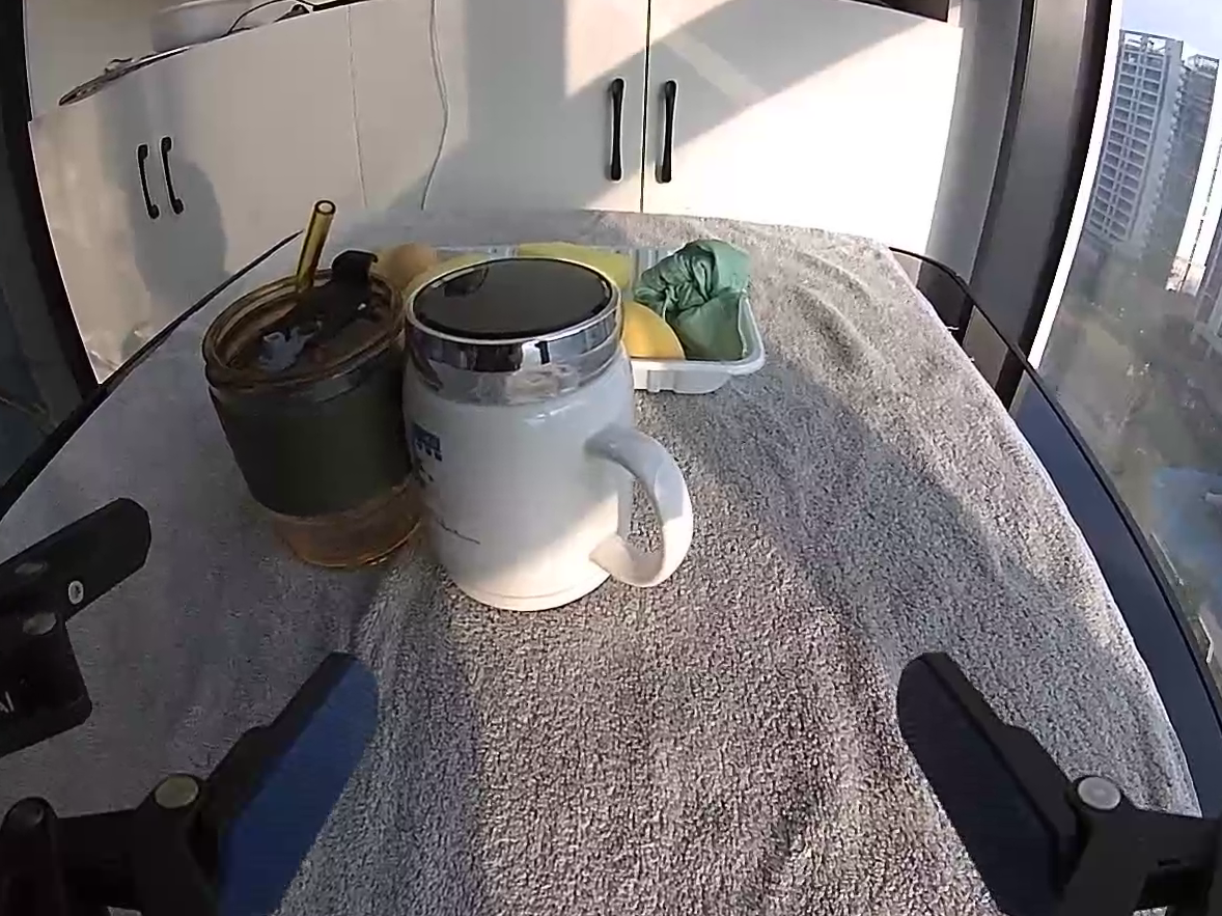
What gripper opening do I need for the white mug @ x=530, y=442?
I'd say 8.1 cm.

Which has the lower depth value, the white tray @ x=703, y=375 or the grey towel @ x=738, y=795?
The grey towel.

